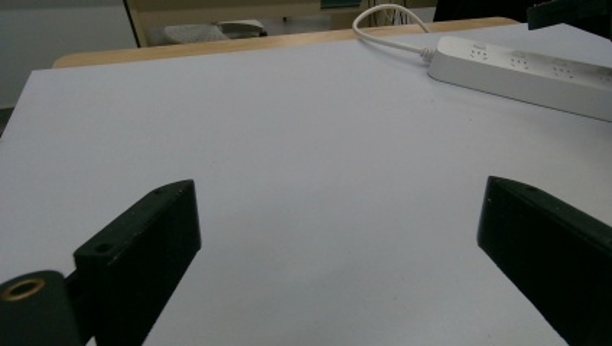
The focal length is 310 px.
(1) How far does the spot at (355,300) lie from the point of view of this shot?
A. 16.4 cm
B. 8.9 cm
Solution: A.
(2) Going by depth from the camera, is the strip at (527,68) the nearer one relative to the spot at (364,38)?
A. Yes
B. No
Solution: A.
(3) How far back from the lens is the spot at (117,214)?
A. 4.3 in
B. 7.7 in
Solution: B.
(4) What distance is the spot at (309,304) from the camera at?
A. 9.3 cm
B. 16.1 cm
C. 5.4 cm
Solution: B.
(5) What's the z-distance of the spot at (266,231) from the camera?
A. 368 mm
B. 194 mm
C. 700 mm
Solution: B.
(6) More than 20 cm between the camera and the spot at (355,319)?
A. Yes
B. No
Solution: B.
